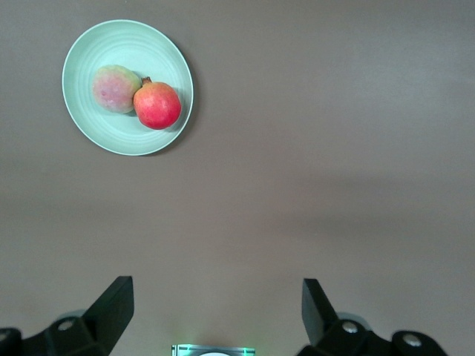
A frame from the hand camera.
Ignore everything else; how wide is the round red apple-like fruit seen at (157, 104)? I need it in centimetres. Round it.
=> Around 8 centimetres across.
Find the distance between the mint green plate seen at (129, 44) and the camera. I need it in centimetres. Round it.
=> The mint green plate seen at (129, 44) sits about 50 centimetres away.
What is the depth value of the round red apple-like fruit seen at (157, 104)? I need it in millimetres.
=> I'd estimate 458 millimetres.
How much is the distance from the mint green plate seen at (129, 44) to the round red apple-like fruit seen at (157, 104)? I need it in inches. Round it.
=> 5 inches
